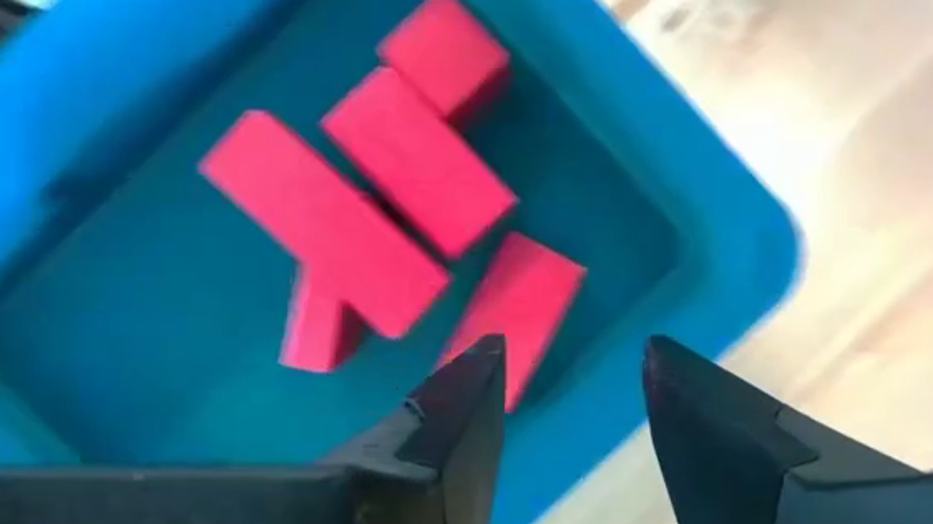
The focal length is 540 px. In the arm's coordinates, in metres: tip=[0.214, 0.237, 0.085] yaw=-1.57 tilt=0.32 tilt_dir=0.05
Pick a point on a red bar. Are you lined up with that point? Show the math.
Red bar: at (326, 329)
Going straight down, the gripper lands at: (568, 317)
Gap right in the picture ≈ -0.078 m
Gap up in the picture ≈ -0.002 m
Picture right, in the arm's axes = (cos(yaw), sin(yaw)) = (cos(-1.57), sin(-1.57)) = (0.001, -1.000)
Picture up, in the arm's axes = (-sin(yaw), cos(yaw)) = (1.000, 0.001)
Move = gap right · picture right + gap up · picture up = -0.078 · (0.001, -1.000) + (-0.002) · (1.000, 0.001) = (-0.002, 0.078) m
Goal = tip + move = (0.214, 0.237) + (-0.002, 0.078) = (0.212, 0.315) m
Distance to move = √((-0.002)² + 0.078²) = 0.078 m
Lined up (within 0.02 m)? 0.078 ≥ 0.02, so no
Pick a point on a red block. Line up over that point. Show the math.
Red block: at (528, 287)
Going straight down, the gripper lands at: (568, 317)
Gap right in the picture ≈ -0.014 m
Gap up in the picture ≈ 0.010 m
Picture right, in the arm's axes = (cos(yaw), sin(yaw)) = (cos(-1.57), sin(-1.57)) = (0.001, -1.000)
Picture up, in the arm's axes = (-sin(yaw), cos(yaw)) = (1.000, 0.001)
Move = gap right · picture right + gap up · picture up = -0.014 · (0.001, -1.000) + 0.010 · (1.000, 0.001) = (0.010, 0.014) m
Goal = tip + move = (0.214, 0.237) + (0.010, 0.014) = (0.224, 0.251) m
Distance to move = √(0.010² + 0.014²) = 0.017 m
Already lined up (within 0.02 m)? 0.017 < 0.02, so yes
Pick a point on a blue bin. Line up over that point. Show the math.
Blue bin: at (171, 47)
Going straight down, the gripper lands at: (568, 317)
Gap right in the picture ≈ -0.128 m
Gap up in the picture ≈ 0.089 m
Picture right, in the arm's axes = (cos(yaw), sin(yaw)) = (cos(-1.57), sin(-1.57)) = (0.001, -1.000)
Picture up, in the arm's axes = (-sin(yaw), cos(yaw)) = (1.000, 0.001)
Move = gap right · picture right + gap up · picture up = -0.128 · (0.001, -1.000) + 0.089 · (1.000, 0.001) = (0.089, 0.128) m
Goal = tip + move = (0.214, 0.237) + (0.089, 0.128) = (0.303, 0.365) m
Distance to move = √(0.089² + 0.128²) = 0.156 m
Already lined up (within 0.02 m)? 0.156 ≥ 0.02, so no
